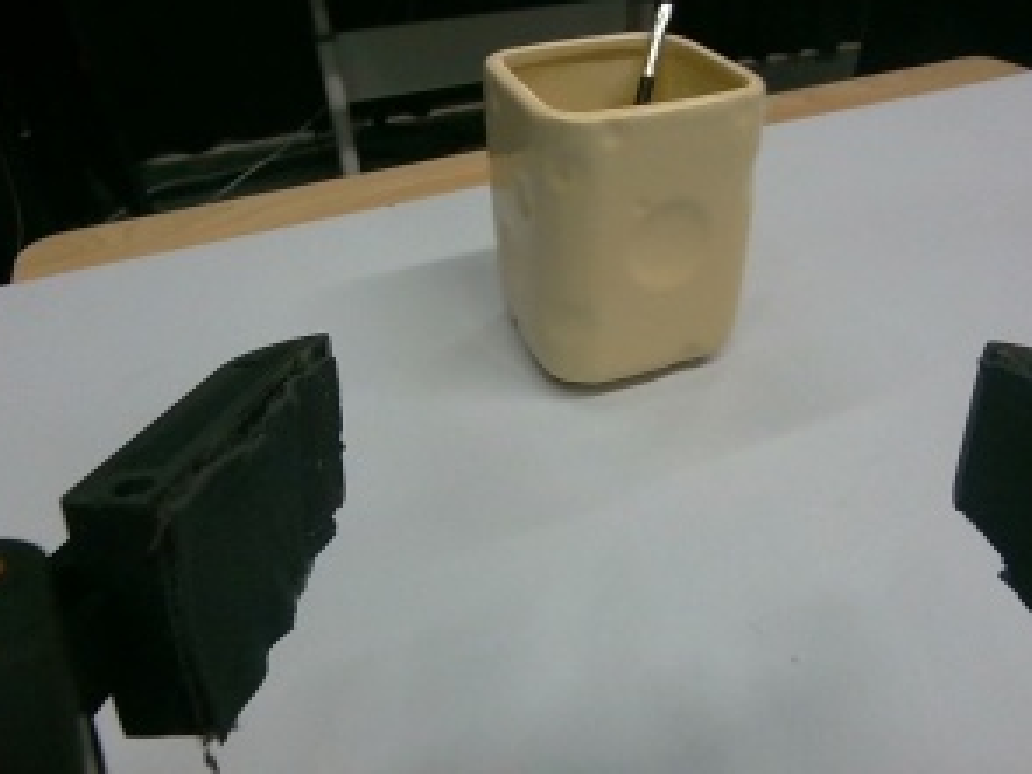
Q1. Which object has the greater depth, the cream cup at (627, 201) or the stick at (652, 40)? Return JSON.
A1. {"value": "stick"}

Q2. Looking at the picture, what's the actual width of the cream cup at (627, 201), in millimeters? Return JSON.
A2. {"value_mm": 95}

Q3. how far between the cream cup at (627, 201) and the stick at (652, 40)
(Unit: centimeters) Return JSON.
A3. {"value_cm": 8.9}

